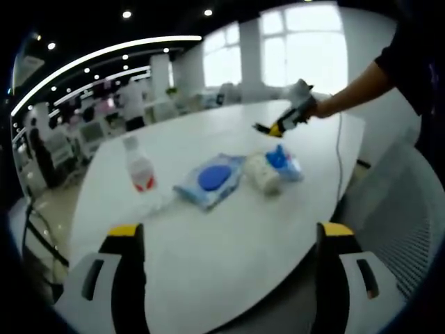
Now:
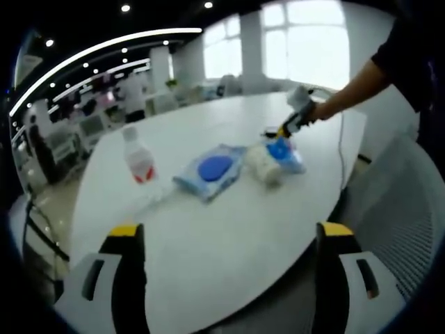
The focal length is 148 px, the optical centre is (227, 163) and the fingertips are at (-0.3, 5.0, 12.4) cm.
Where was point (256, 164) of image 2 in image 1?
[255, 173]
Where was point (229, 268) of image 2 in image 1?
[229, 274]
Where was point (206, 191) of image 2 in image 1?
[205, 200]
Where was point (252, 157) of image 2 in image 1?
[251, 166]
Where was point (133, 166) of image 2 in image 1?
[134, 175]
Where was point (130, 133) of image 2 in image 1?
[131, 142]
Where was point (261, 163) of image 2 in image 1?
[261, 173]
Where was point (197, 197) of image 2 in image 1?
[197, 206]
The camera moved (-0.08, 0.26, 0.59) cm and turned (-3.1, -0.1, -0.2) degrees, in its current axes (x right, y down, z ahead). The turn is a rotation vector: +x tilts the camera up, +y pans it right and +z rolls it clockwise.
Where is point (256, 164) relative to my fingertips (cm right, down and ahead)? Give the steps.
In image 1: (255, 173)
Lens distortion: small
Corrected for the turn = (255, 173) rotated by (3.1, 0.1, 0.2) degrees = (255, 165)
Parallax in x = 255 - 256 = -1 px, too small to triangulate
Depth: about 33.0 cm
Right of the camera = (x - centre x) * depth / focal length = (256 - 227) * 33.0 / 148 = 6.5 cm
Down from the camera = (y - centre y) * depth / focal length = (164 - 163) * 33.0 / 148 = 0.2 cm
Offset = (right, down, depth) - fingertips = (6.5, 0.2, 33.0) - (-0.3, 5.0, 12.4) = (6.8, -4.8, 20.6) cm
Between the fingers? no
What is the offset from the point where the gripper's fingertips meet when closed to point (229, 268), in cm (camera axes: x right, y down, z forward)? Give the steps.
In image 1: (229, 274)
Lens distortion: too large to triangulate
Depth: about 18.1 cm
Right of the camera: about 0.3 cm
Down from the camera: about 15.8 cm
Offset = (right, down, depth) - fingertips = (0.3, 15.8, 18.1) - (-0.3, 5.0, 12.4) = (0.6, 10.8, 5.7) cm
Between the fingers? no
